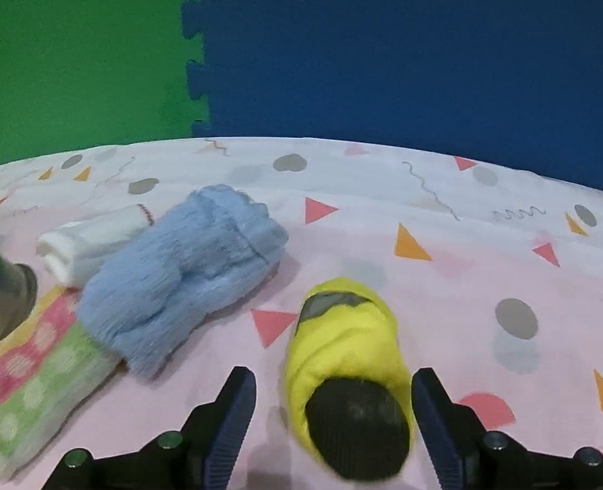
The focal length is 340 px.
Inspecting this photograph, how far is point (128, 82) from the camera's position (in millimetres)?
341

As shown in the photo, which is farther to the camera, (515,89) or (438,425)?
(515,89)

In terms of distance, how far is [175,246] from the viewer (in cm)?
15.7

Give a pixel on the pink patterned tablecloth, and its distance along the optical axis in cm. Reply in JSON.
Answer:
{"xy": [532, 398], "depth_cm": 13.5}

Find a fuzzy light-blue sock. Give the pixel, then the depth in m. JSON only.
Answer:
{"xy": [183, 276], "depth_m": 0.162}

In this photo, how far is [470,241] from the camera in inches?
9.07

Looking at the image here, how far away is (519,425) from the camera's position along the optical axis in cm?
12.5

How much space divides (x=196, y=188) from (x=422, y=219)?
187 mm

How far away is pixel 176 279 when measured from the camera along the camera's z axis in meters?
0.156

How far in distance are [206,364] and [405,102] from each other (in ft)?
0.977

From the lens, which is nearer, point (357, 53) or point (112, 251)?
point (112, 251)

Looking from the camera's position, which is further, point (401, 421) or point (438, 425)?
point (401, 421)

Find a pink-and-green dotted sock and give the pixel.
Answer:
[34, 382]

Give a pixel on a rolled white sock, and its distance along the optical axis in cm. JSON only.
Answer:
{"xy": [89, 238], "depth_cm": 15.8}

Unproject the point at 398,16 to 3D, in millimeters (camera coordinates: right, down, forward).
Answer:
(85, -220, 262)

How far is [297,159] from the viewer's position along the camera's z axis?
310 mm

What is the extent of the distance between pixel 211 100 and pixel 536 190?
1.192 feet

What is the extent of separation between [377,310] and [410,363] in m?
0.042

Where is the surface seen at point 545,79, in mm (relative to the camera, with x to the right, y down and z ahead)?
(246, -183, 258)

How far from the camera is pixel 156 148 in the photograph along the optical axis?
0.352 meters

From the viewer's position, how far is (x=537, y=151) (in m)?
0.307
